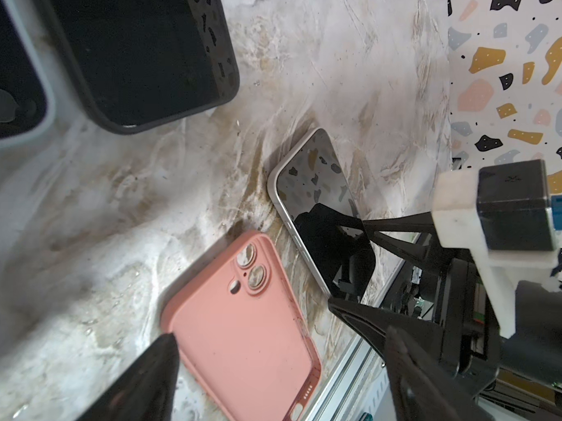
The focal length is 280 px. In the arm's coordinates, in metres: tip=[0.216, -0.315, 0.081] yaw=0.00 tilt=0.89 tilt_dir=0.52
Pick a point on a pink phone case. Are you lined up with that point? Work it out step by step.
Pink phone case: pixel (249, 354)
Going straight down, the gripper lands at: (184, 295)
Gap right in the image ≈ 0.047 m
Gap up in the image ≈ -0.053 m
Image right, in the arm's axes = (cos(yaw), sin(yaw)) = (cos(0.00), sin(0.00)) = (1.000, 0.000)
Image up, in the arm's axes = (-sin(yaw), cos(yaw)) = (0.000, 1.000)
Move = gap right × image right + gap up × image up = 0.047 × (1.000, 0.000) + (-0.053) × (0.000, 1.000) = (0.047, -0.053) m
Target = tip + move = (0.216, -0.315) + (0.047, -0.053) = (0.263, -0.368) m
Length of the move = √(0.047² + (-0.053)²) = 0.071 m
Lined up (within 0.02 m)? 0.071 ≥ 0.02, so no
